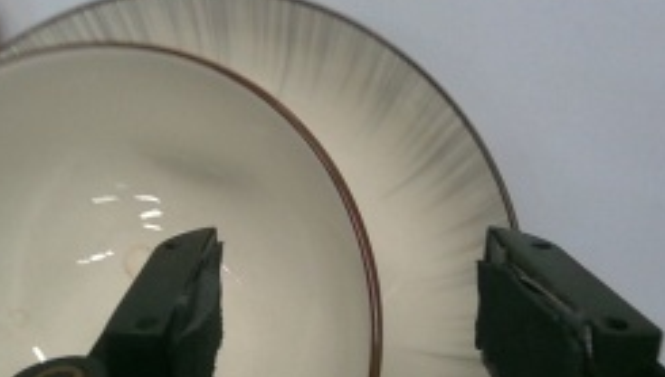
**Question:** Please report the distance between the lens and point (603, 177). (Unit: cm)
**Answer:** The z-distance from the camera to point (603, 177) is 18.3cm.

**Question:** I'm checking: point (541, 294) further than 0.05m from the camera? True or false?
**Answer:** True

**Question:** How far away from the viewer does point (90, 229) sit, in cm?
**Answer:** Point (90, 229) sits 15.7cm from the camera.

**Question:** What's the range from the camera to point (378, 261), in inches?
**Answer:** From the viewpoint of this photo, point (378, 261) is 6.6in away.

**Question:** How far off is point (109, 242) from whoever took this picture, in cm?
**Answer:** Point (109, 242) sits 16.0cm from the camera.

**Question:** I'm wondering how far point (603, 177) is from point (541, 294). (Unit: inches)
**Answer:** As the crow flies, point (541, 294) to point (603, 177) is 4.5in.

